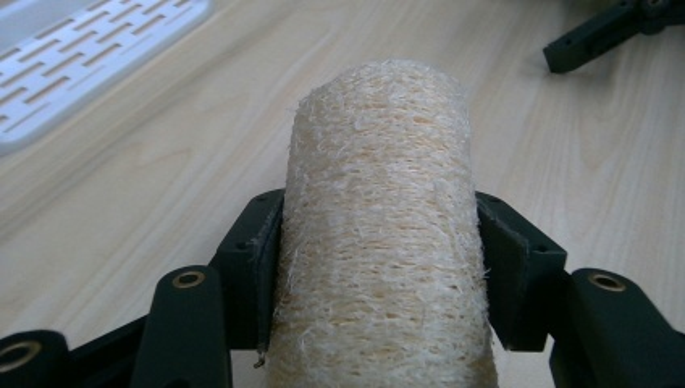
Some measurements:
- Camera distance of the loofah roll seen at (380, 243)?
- 58mm
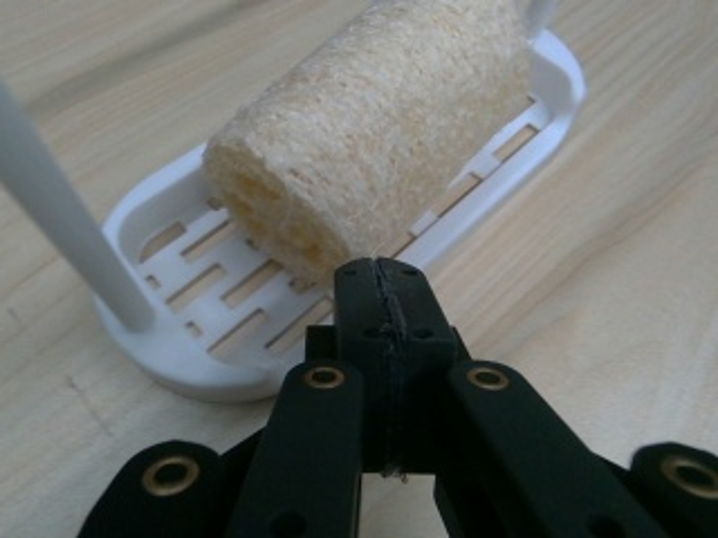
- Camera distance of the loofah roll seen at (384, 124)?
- 105mm
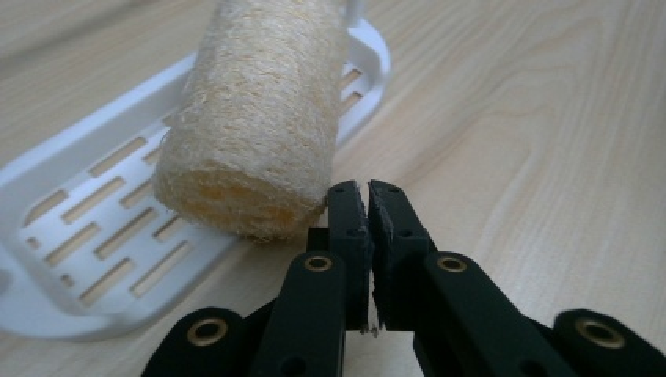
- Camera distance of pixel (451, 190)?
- 140mm
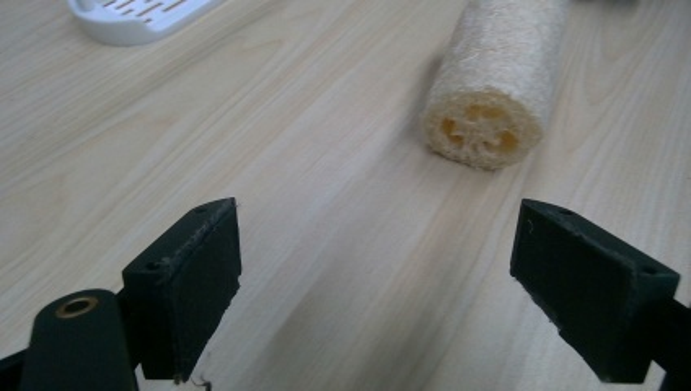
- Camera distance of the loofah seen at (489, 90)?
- 124mm
